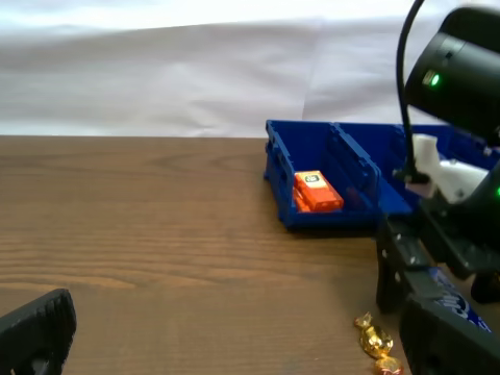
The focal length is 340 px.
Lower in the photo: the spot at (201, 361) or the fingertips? the spot at (201, 361)
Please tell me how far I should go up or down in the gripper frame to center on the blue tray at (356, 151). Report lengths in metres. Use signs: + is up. -0.067
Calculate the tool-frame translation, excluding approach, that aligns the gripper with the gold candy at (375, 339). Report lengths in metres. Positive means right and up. [0.111, -0.158]
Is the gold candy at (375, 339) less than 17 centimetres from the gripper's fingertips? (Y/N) N
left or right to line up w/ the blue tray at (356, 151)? right
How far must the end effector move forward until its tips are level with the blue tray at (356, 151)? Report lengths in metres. 0.320
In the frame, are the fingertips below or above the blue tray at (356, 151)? below
